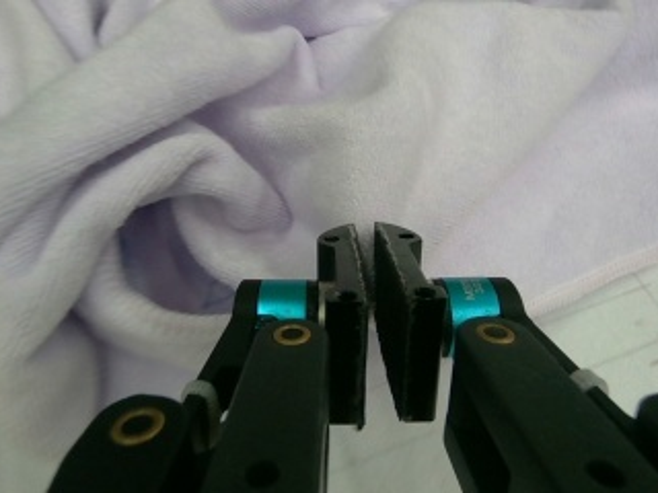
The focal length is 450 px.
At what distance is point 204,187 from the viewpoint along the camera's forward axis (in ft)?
0.42

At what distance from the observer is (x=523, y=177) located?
7.26 inches

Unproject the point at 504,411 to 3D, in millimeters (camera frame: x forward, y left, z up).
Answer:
(58, -23, -21)

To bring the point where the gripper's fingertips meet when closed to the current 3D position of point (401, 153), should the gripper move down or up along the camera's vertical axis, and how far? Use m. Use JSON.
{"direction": "up", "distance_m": 0.037}

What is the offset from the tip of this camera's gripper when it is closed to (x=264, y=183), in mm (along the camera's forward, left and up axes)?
(34, 27, 27)

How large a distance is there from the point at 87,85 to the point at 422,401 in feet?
0.37

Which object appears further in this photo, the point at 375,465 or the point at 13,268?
the point at 375,465

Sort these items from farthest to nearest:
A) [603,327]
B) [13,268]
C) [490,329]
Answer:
[603,327], [13,268], [490,329]

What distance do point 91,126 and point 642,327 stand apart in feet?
0.63

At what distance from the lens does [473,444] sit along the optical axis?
0.07m

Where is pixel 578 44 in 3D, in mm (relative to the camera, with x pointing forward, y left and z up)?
(181, -100, 81)

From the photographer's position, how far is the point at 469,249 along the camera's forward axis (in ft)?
0.56

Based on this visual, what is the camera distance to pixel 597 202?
19.1 centimetres

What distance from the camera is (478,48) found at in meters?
0.17

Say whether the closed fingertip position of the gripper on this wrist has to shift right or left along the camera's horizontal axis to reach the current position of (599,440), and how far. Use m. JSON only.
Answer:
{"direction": "right", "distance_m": 0.025}

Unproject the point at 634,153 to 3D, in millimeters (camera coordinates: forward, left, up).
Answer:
(205, -138, 42)

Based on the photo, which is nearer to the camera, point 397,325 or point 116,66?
point 397,325

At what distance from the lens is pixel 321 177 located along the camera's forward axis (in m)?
0.14

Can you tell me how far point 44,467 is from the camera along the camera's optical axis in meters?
0.12

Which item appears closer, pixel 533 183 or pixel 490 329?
pixel 490 329

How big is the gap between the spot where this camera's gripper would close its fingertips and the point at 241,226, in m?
0.05

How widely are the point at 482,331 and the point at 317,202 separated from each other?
0.08m

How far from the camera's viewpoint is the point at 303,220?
0.494 feet

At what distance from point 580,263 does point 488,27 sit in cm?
9.9

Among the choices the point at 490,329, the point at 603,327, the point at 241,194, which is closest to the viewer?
the point at 490,329

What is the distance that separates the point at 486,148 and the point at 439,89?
2.8 cm
